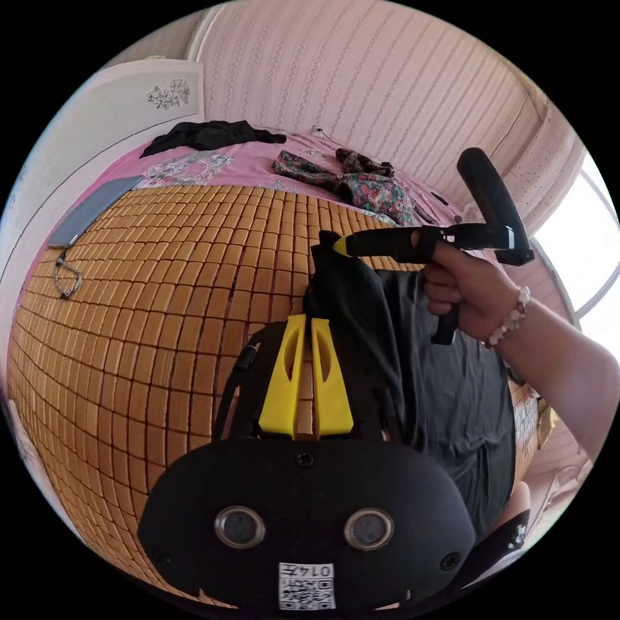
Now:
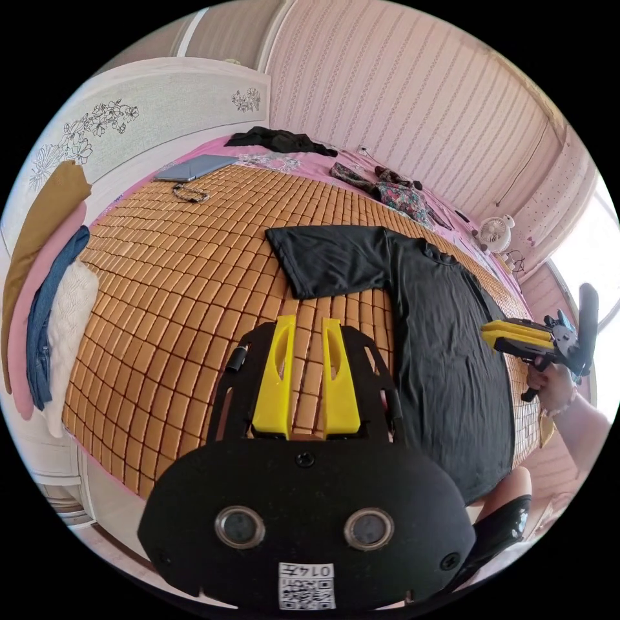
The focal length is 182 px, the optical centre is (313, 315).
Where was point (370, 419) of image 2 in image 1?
on the gripper
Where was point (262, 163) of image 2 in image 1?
[174, 175]
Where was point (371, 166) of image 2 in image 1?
[330, 149]
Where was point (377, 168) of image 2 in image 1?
[339, 151]
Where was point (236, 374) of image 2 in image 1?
on the gripper
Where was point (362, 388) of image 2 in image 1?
on the gripper
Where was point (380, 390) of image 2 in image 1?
on the gripper
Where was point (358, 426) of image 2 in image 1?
on the gripper
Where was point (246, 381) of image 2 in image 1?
on the gripper
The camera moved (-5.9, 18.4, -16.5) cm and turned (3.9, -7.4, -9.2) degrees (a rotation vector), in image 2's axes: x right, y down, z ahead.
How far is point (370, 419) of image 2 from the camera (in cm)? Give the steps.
Match in image 1: it moves with the camera, so can't triangulate
Estimated depth ≈ 6.2 cm
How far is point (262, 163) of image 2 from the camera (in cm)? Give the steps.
Match in image 1: (174, 175)
Lens distortion: too large to triangulate
Estimated depth ≈ 52.9 cm
